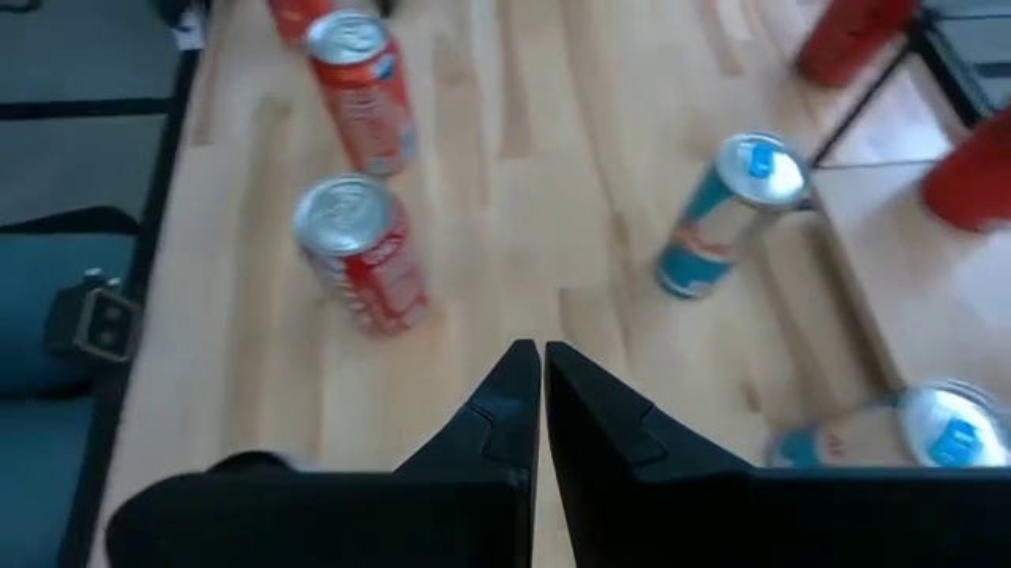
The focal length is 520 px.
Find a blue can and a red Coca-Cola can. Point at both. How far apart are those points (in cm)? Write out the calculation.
Blue can: pixel (752, 186), depth ≈ 28.3 cm
Red Coca-Cola can: pixel (349, 226), depth ≈ 28.3 cm
Offset across the image ≈ 22.4 cm
Depth offset = 28.3 − 28.3 = 0.0 cm
Distance = √(offset across the image² + depth offset²) = √(22.4² + 0.0²) = 22.4 cm
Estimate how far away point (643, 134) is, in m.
0.47
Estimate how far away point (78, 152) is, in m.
1.38
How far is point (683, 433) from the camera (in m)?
0.07
